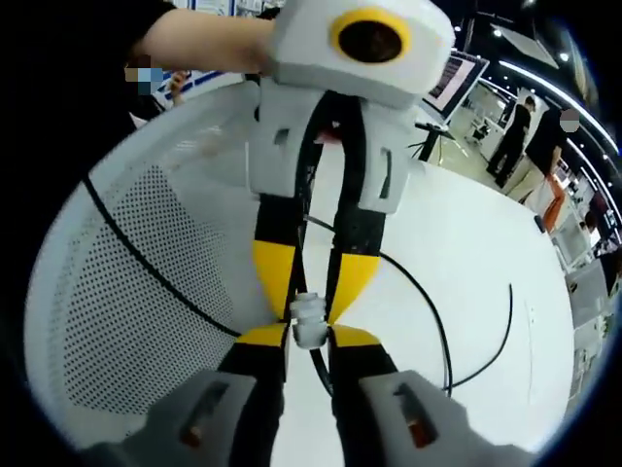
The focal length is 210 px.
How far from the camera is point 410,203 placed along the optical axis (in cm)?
40.5

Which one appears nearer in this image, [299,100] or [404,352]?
[299,100]

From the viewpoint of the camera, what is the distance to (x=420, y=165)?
20.27 inches

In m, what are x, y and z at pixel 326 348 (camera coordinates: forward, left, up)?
(0.228, -0.018, -0.140)

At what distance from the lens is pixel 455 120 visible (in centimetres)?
362.3

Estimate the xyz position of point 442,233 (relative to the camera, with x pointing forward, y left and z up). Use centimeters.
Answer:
(36.3, -27.2, 0.4)

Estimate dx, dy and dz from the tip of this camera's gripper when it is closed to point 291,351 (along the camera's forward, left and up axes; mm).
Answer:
(97, 29, -80)

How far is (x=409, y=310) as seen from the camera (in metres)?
0.27

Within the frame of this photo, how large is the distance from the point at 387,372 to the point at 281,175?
0.10 metres

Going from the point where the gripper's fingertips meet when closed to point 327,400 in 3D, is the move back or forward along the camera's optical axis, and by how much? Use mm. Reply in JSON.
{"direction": "forward", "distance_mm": 62}

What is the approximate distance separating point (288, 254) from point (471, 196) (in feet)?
2.09

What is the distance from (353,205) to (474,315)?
13.86 inches

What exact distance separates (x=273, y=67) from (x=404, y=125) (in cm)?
7.2

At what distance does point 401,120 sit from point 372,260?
0.252 feet

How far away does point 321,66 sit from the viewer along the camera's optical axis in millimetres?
65

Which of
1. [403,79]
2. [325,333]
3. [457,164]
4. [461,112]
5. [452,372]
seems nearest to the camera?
[403,79]

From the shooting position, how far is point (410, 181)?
1.495ft

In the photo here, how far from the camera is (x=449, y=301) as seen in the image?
277 millimetres

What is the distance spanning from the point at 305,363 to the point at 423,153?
2.345 feet

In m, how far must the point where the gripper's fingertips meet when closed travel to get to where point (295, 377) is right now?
0.13

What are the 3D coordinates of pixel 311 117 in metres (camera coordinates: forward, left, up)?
(0.088, 0.000, 0.058)

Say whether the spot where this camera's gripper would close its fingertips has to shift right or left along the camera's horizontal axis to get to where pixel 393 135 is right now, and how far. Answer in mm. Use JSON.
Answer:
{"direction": "right", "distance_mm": 38}

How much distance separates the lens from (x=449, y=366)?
0.21 m

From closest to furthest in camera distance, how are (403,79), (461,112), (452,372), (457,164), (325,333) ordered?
(403,79)
(325,333)
(452,372)
(457,164)
(461,112)

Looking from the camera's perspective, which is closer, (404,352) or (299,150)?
(299,150)

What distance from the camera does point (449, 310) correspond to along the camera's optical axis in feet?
0.87

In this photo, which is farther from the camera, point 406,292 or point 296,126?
point 406,292
